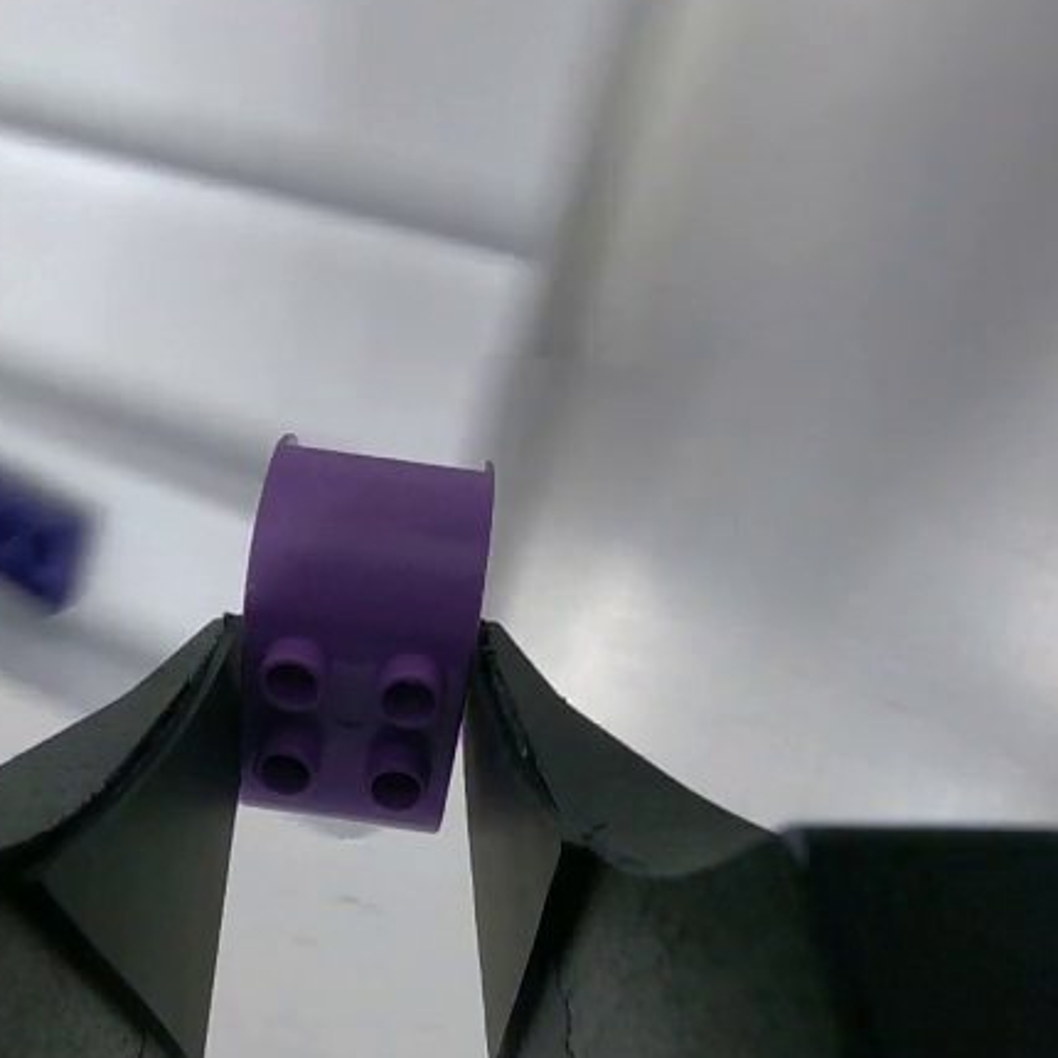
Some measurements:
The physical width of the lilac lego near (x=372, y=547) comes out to 1.2 inches.
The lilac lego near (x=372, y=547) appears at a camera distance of 5.0 inches.
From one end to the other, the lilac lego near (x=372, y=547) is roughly 2.0 inches.
